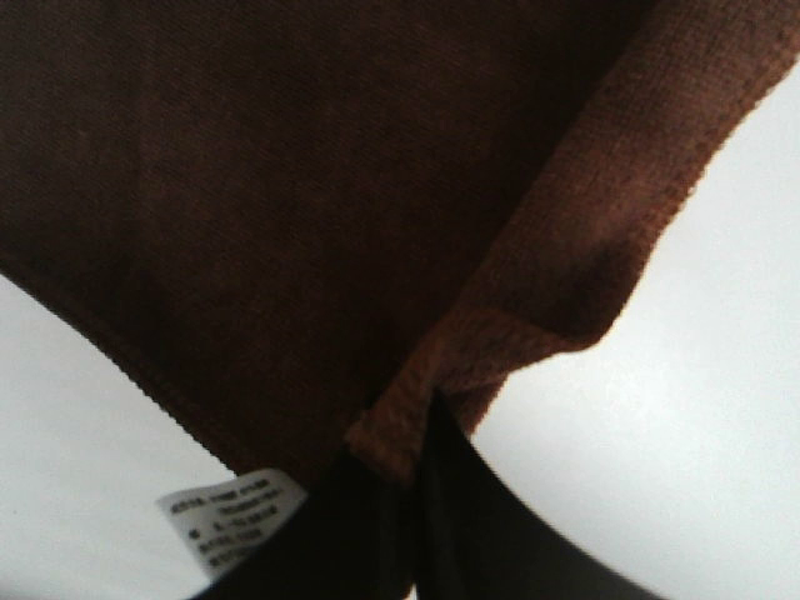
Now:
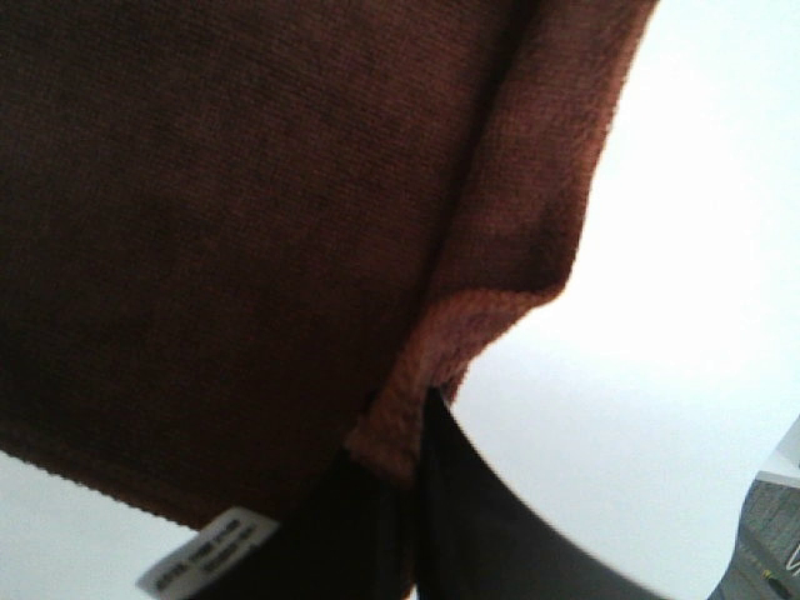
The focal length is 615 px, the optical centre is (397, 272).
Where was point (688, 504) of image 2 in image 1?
out of view
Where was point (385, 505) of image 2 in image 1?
on the gripper
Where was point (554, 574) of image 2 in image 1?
on the gripper
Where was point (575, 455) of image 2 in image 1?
out of view
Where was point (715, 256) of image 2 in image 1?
out of view
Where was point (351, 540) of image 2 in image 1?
on the gripper
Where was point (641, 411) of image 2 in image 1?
out of view
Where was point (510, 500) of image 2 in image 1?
on the gripper
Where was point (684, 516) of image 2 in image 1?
out of view
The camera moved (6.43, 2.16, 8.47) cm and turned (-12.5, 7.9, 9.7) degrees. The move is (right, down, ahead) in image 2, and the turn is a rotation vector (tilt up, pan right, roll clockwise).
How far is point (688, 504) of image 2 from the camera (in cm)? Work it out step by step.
Match in image 1: out of view, so can't triangulate
Depth by eye ≈ 22.1 cm
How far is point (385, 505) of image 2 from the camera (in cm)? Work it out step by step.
Match in image 1: it moves with the camera, so can't triangulate
Depth by eye ≈ 7.8 cm
